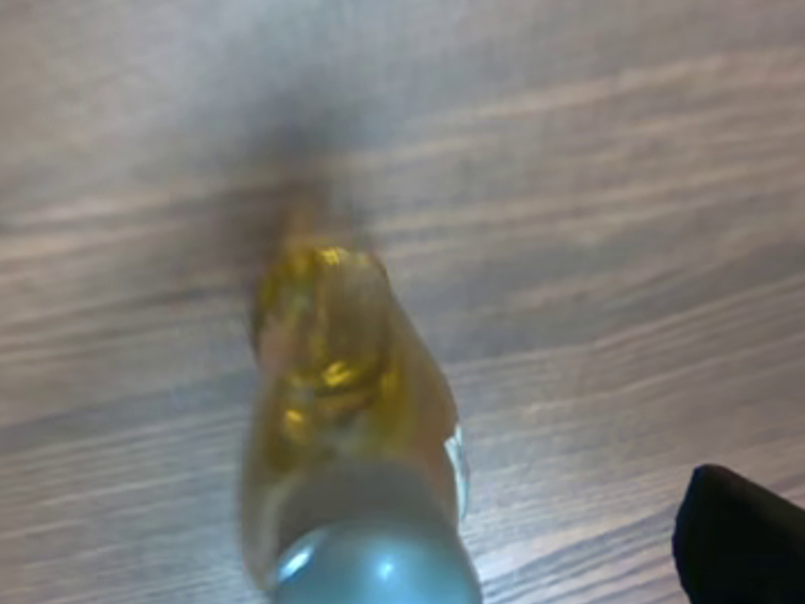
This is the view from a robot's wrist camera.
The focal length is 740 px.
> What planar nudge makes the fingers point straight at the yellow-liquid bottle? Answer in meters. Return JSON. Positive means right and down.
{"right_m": 0.006, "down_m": 0.011}
